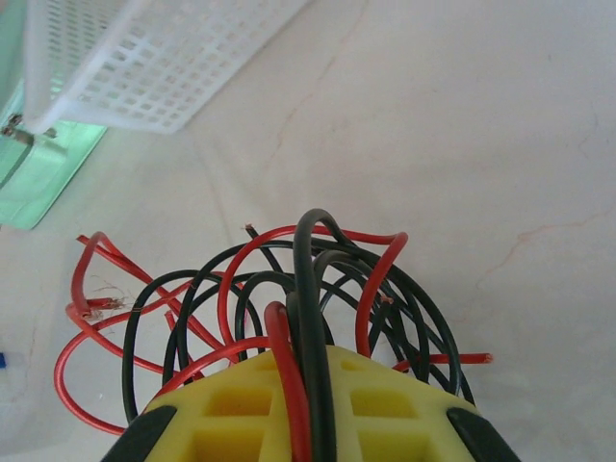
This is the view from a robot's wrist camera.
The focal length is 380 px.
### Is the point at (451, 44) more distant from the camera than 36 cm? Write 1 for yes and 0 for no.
0

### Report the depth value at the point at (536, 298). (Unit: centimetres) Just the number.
15.5

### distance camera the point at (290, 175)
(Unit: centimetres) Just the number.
25.1

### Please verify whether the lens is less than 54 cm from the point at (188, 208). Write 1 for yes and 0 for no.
1

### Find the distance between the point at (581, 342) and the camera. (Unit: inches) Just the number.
5.7

